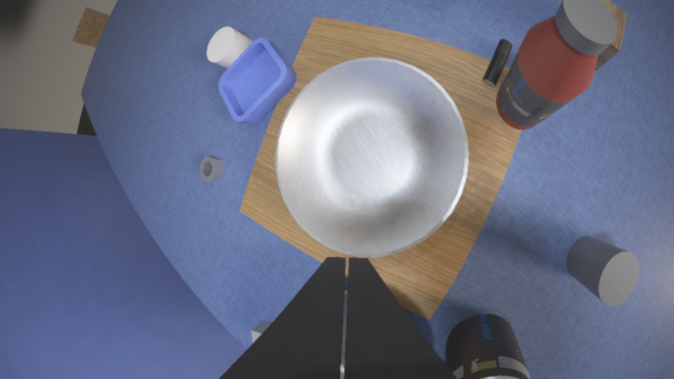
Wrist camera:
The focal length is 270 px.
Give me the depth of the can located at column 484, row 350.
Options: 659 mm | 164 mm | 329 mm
164 mm
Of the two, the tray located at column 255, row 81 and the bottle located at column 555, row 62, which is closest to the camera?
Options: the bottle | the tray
the bottle
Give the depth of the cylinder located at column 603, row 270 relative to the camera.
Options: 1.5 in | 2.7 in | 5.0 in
5.0 in
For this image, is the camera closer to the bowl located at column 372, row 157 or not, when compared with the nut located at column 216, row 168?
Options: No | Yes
Yes
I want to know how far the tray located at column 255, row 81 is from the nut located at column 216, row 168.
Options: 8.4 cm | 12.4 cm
12.4 cm
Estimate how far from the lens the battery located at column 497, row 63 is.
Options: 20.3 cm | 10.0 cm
20.3 cm
